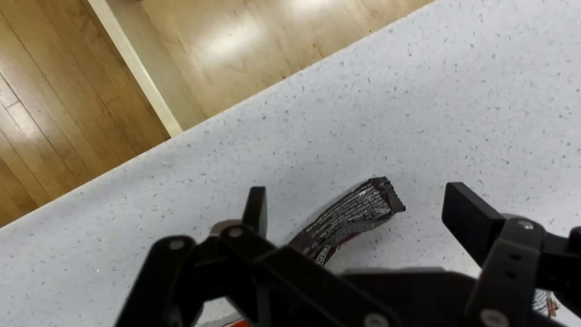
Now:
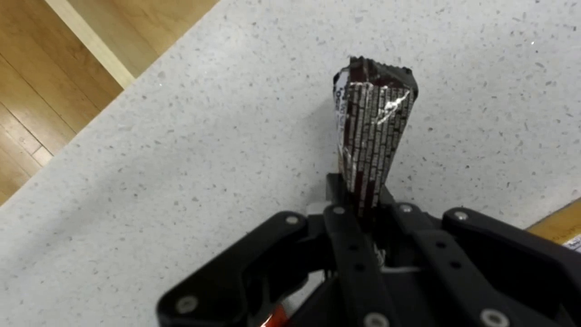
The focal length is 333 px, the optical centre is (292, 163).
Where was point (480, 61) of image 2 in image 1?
[438, 169]
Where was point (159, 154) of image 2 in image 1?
[189, 189]
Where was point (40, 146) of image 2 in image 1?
[17, 101]
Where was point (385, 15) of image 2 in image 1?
[380, 125]
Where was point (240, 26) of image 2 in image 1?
[274, 110]
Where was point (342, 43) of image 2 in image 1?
[345, 137]
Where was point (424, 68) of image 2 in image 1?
[399, 166]
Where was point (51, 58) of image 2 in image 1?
[47, 17]
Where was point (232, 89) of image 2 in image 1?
[257, 153]
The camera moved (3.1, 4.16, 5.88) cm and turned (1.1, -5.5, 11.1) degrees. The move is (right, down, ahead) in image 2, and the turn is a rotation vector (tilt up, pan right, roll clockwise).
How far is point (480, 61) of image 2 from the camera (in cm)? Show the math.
Same point in image 1: (438, 169)
Lens distortion: small
Without the rotation = (438, 169) rotated by (-1.1, 5.5, -11.1) degrees = (477, 143)
Shift in y = 143 - 61 = 82 px
Pixels from centre = 143 - 163 = -20 px
Depth = (focal length * move down - pixels from centre * move ahead) / shift = (333 * 4.16 - (-20) * 5.88) / 82 = (1385.28 - (-117.6)) / 82 = 1502.88 / 82 = 18.3 cm
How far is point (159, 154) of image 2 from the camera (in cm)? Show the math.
Same point in image 1: (189, 189)
Lens distortion: small
Without the rotation = (189, 189) rotated by (-1.1, 5.5, -11.1) degrees = (230, 211)
Shift in x = 230 - 159 = 71 px
Pixels from centre = 230 - 292 = -62 px
Depth = (focal length * move right - pixels from centre * move ahead) / shift = (333 * 3.1 - (-62) * 5.88) / 71 = (1032.3 - (-364.56)) / 71 = 1396.86 / 71 = 19.7 cm
